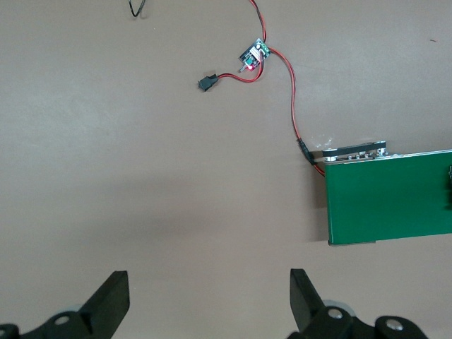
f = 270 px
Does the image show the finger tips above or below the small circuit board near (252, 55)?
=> below
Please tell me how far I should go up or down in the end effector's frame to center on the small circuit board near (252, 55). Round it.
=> up 25 centimetres
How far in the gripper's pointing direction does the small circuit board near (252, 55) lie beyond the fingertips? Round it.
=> about 37 centimetres
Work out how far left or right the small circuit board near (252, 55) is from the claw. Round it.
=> right 5 centimetres
